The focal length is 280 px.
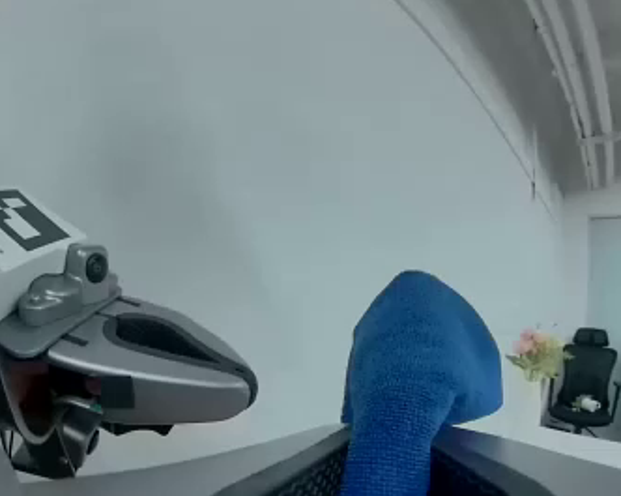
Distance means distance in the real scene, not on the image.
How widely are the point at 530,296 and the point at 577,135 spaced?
146.2 cm

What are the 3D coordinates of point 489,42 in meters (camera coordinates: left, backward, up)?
(-1.005, -1.356, 1.349)

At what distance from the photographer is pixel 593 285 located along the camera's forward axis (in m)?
1.871

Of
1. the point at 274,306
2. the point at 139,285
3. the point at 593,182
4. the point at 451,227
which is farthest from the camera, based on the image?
the point at 593,182

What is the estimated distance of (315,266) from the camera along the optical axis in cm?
63.4

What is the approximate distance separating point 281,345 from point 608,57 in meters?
3.250

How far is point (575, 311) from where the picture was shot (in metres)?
1.951

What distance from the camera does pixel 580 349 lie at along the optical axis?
173.1 centimetres

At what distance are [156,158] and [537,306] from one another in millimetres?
2264

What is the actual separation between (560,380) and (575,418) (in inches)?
22.07

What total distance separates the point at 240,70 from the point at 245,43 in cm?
7.0

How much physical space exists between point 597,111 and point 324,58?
2.172 meters

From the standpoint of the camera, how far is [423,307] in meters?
0.091

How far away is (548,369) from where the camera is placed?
0.472 metres

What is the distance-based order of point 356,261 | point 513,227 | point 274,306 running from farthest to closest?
point 513,227 > point 356,261 > point 274,306

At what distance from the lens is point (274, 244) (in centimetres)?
59.0

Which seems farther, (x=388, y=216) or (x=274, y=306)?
(x=388, y=216)

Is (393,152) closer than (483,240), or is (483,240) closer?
(393,152)

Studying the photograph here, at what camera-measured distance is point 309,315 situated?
0.617 m

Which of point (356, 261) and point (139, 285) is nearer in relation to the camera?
point (139, 285)

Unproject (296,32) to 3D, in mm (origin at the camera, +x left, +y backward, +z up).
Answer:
(62, -635, 523)

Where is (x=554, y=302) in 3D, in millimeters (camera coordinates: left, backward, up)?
(-2211, -1928, -464)

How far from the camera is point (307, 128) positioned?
2.114 feet
